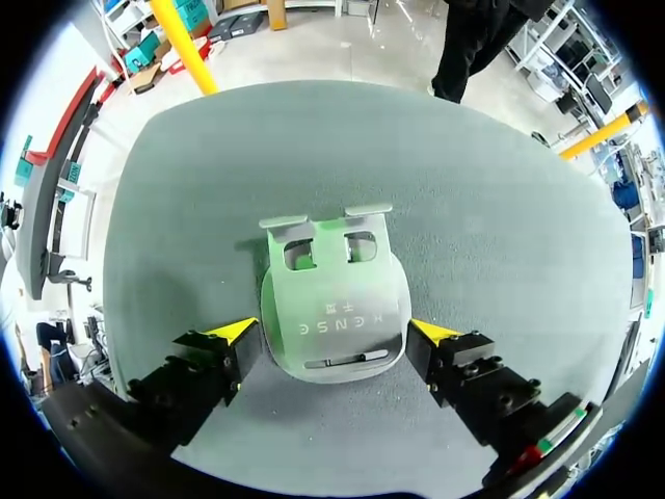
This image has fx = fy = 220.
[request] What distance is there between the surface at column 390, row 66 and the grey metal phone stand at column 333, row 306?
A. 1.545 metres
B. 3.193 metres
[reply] A.
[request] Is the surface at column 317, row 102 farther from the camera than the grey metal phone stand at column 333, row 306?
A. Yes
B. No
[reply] A.
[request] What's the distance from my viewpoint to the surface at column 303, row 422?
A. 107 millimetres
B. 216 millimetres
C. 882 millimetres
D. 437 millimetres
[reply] A.
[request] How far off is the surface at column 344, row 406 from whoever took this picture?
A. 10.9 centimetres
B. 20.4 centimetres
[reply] A.
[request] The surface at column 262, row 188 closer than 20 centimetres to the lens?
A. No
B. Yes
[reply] B.
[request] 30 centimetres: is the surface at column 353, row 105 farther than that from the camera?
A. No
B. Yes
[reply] A.
